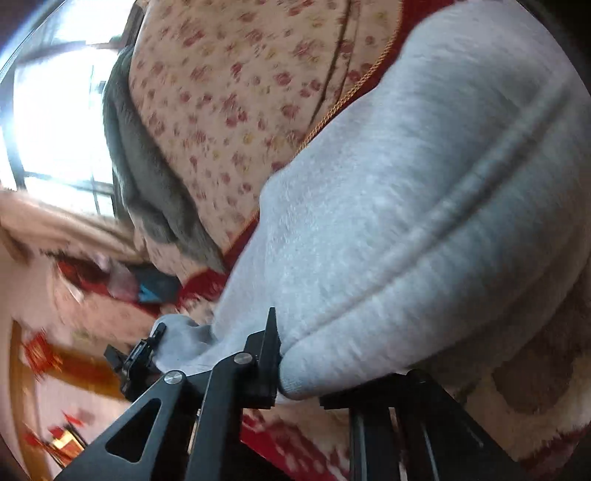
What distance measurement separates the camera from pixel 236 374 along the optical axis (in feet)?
0.238

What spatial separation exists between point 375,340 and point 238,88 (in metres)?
0.455

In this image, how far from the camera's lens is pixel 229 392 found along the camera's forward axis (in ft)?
0.206

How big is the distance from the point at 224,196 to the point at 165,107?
0.918ft

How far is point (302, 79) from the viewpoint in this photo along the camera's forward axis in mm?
285

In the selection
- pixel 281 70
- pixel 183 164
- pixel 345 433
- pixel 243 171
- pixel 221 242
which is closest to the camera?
pixel 345 433

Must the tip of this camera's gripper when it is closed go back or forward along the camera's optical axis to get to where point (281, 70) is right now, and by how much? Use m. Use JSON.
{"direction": "forward", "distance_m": 0.157}

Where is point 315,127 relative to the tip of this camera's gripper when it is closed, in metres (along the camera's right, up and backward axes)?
(0.038, 0.250, -0.209)

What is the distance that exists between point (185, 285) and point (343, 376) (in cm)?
94.9

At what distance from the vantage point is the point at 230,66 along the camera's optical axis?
1.014 feet

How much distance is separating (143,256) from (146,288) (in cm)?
17.7

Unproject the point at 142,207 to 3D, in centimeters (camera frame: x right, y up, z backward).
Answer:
(-49.0, 15.5, -61.3)

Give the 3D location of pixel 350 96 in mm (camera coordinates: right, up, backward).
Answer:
(90, 242, -278)

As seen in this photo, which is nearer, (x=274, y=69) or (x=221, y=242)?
(x=274, y=69)

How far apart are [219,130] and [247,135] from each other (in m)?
0.077

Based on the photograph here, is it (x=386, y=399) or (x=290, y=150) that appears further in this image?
(x=290, y=150)

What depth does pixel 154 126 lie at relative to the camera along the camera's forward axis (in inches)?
17.07

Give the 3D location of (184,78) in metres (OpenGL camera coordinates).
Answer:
(-0.230, 0.377, -0.334)

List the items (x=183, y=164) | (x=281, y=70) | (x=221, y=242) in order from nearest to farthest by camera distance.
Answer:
(x=281, y=70) < (x=183, y=164) < (x=221, y=242)

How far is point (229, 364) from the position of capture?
7.7 cm

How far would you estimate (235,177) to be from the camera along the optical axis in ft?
1.551

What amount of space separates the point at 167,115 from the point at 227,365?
0.569 meters

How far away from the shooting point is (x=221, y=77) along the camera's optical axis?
329 millimetres

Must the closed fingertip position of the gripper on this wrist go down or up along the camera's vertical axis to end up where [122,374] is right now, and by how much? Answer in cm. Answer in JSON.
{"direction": "down", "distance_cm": 18.2}

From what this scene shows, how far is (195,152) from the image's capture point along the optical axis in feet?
1.549

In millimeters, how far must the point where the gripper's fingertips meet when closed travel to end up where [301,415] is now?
137
